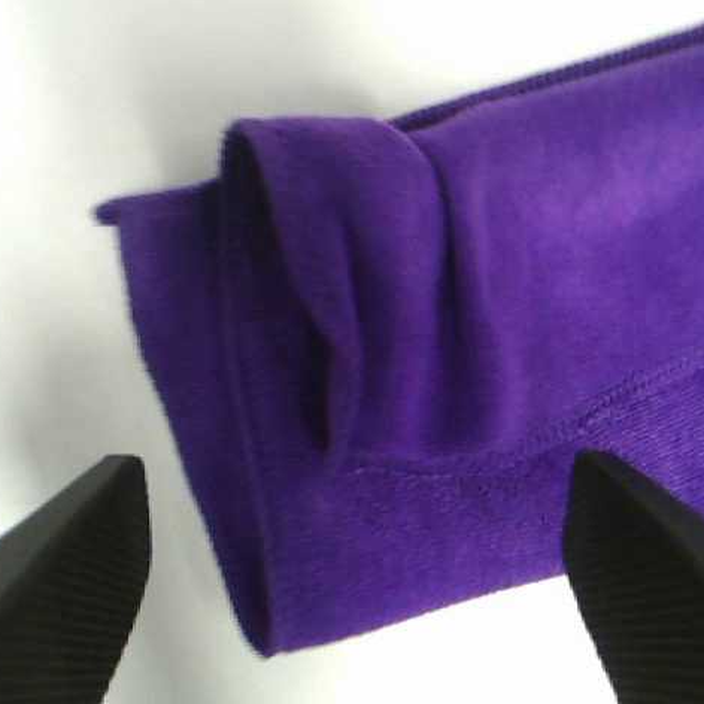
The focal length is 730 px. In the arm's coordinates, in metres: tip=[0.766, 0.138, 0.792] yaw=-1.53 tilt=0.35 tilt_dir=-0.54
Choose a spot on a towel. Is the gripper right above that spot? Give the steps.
Towel: pixel (400, 312)
Going straight down, the gripper lands at: (305, 427)
Offset right in the picture ≈ 0.019 m
Offset up in the picture ≈ 0.029 m
Picture right, in the arm's axes = (cos(yaw), sin(yaw)) = (cos(-1.53), sin(-1.53)) = (0.041, -0.999)
Picture up, in the arm's axes = (-sin(yaw), cos(yaw)) = (0.999, 0.041)
Move = offset right × picture right + offset up × picture up = 0.019 × (0.041, -0.999) + 0.029 × (0.999, 0.041) = (0.030, -0.018) m
Target = tip + move = (0.766, 0.138) + (0.030, -0.018) = (0.796, 0.120) m
Length of the move = √(0.030² + (-0.018)²) = 0.035 m
Lined up (within 0.02 m)? 0.035 ≥ 0.02, so no
